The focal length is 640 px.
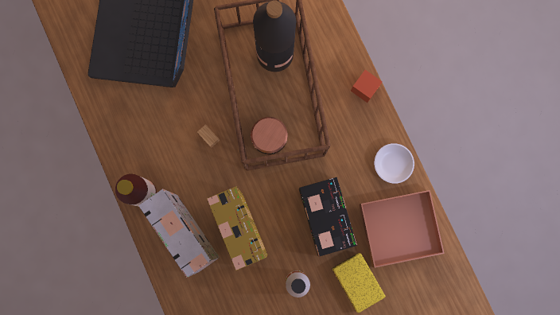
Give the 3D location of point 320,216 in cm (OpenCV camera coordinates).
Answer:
(9.0, 13.2, 142.7)

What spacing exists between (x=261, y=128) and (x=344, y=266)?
0.37 m

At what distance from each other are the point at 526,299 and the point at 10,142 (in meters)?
1.84

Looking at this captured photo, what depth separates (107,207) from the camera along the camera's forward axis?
86.41 inches

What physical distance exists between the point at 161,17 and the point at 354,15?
948mm

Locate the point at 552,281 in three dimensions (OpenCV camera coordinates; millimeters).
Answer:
(927, 424, 2168)

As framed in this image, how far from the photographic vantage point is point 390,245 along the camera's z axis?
1.47 meters

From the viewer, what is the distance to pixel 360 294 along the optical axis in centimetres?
143.2

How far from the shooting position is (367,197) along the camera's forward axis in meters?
1.49

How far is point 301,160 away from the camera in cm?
149.1

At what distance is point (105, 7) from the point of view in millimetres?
1533

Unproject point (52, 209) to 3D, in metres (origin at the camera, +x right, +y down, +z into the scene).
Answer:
(-0.774, 0.177, 2.193)

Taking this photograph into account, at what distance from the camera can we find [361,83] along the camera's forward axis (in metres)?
1.47

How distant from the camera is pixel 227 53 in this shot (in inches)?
59.96

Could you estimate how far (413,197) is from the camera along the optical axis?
4.881 feet
